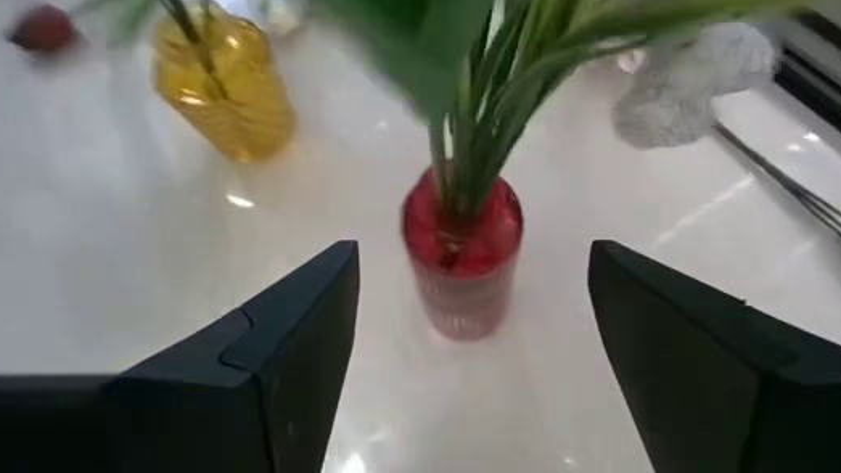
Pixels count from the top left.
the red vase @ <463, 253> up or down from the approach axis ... down
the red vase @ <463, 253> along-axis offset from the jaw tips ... 8 centimetres
